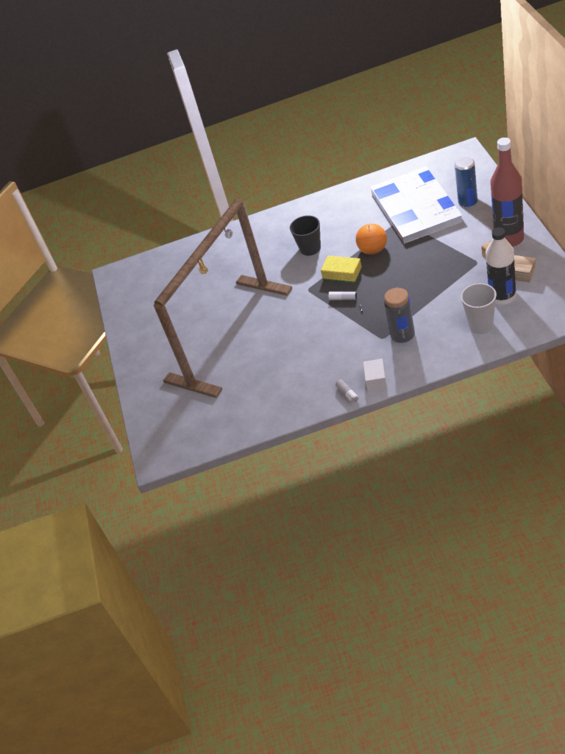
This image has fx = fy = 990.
Along the viewing direction, how far away is the bottle at (501, 267)? Answer in m.
2.33
In three-dimensional space, how far apart are the battery at (342, 295) and the surface at (379, 517)? Answer in m.
0.94
What's the depth to the sponge at (341, 269)? Answer in m.
2.57
